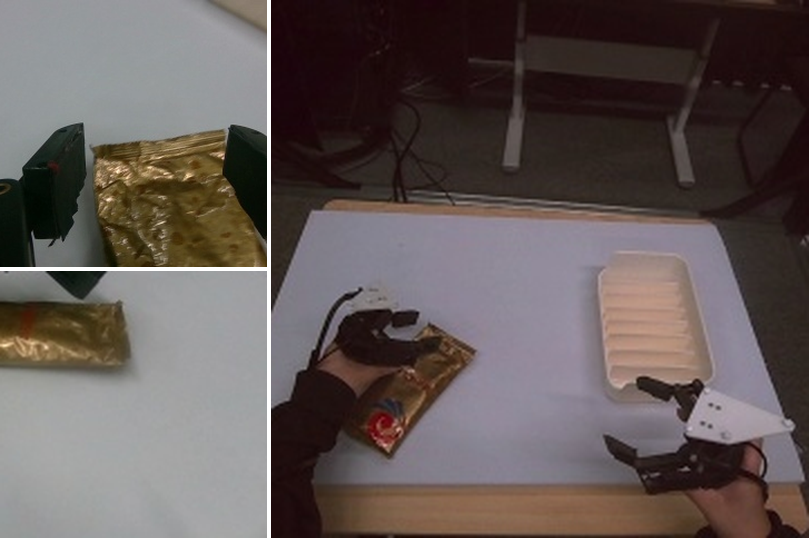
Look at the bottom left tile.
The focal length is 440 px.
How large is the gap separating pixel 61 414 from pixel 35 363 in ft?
0.205

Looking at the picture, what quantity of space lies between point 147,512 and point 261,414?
0.461 ft

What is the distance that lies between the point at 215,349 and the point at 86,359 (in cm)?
13.4

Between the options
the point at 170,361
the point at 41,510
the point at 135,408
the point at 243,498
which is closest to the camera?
the point at 41,510

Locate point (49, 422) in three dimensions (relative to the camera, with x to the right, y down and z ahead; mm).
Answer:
(-64, 14, 330)

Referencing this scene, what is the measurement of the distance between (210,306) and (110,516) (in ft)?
1.004

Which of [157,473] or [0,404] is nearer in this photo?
[157,473]

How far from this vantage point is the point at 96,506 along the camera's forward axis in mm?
279

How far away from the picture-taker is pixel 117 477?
0.298 metres

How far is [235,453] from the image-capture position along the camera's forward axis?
0.330 meters

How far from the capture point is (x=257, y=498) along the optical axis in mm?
301

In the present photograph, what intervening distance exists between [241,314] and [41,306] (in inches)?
8.73

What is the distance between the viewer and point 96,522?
10.61 inches

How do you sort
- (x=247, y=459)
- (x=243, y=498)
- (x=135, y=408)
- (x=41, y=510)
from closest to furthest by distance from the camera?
(x=41, y=510)
(x=243, y=498)
(x=247, y=459)
(x=135, y=408)

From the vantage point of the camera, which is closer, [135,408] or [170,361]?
[135,408]

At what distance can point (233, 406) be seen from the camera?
0.372 meters

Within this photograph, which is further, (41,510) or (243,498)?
(243,498)

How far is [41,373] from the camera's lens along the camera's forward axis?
37.5 cm

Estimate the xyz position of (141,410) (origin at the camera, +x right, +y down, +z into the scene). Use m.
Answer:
(0.006, 0.005, 0.354)

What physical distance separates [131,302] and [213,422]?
199mm

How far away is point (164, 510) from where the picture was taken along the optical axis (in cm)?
28.3

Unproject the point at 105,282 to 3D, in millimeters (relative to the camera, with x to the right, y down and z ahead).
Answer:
(-35, -145, 522)

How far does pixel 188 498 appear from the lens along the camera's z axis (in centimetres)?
29.3
